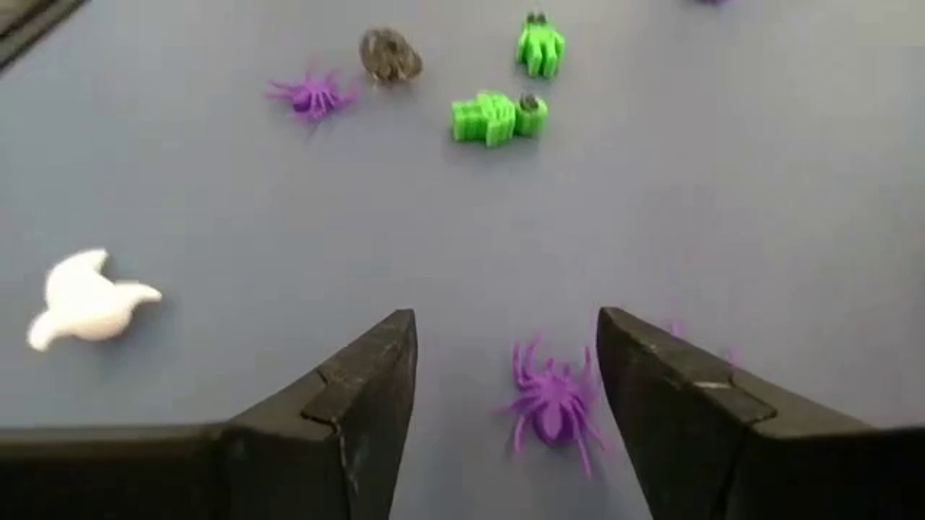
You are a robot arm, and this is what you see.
For the purple spider to get to the white ghost, it must be dragged across the image to the left.
The way the purple spider must go, vertically in the frame, to land at the white ghost is up.
